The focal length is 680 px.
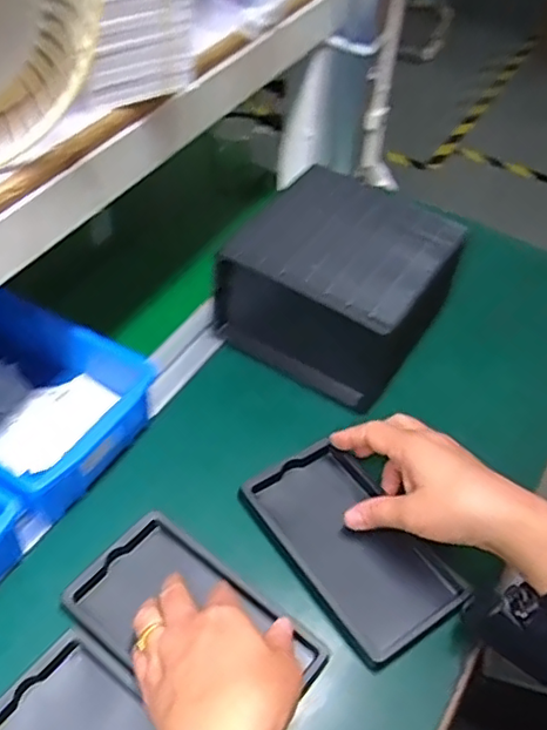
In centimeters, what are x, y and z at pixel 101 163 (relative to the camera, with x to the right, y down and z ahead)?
(-11.3, -13.0, 45.0)

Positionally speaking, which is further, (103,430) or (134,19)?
(103,430)

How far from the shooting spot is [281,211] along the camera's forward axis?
0.568 m

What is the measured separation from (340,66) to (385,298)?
9.94 inches

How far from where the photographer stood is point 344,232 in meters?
0.568

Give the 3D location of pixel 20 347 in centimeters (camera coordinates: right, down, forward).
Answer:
(-21.9, -1.4, 58.2)

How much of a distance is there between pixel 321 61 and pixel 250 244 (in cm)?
22.2

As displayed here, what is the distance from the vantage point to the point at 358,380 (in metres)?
0.574

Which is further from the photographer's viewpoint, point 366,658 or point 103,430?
point 103,430

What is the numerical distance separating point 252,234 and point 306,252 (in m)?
0.046

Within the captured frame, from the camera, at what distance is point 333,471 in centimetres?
53.8

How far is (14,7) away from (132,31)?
0.072 meters

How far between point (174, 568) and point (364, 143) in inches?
19.84

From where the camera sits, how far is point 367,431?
1.639 feet

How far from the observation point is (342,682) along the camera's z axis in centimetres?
42.9

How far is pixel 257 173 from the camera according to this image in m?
0.769

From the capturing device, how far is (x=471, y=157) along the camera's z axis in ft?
7.364

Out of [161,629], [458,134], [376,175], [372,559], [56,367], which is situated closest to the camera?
[161,629]

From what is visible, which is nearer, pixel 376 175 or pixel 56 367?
pixel 56 367

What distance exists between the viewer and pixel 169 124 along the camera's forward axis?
48.1 centimetres

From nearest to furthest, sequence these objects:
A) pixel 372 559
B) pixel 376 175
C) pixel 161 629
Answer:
1. pixel 161 629
2. pixel 372 559
3. pixel 376 175

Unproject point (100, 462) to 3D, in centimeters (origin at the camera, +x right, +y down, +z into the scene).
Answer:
(-13.0, 7.4, 50.0)

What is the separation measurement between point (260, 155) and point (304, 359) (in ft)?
0.913
